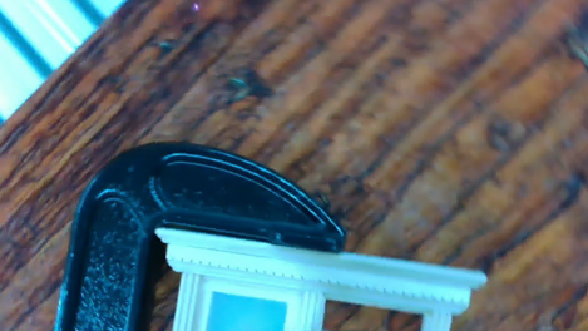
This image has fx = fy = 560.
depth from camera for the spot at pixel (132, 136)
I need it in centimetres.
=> 31.1 cm
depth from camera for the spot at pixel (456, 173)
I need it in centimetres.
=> 29.1 cm
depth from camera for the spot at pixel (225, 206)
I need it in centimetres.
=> 28.7 cm
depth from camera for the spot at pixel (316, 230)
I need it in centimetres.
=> 27.7 cm
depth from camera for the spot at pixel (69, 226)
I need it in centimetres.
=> 31.3 cm
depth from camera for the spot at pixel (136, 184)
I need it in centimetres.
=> 29.2 cm
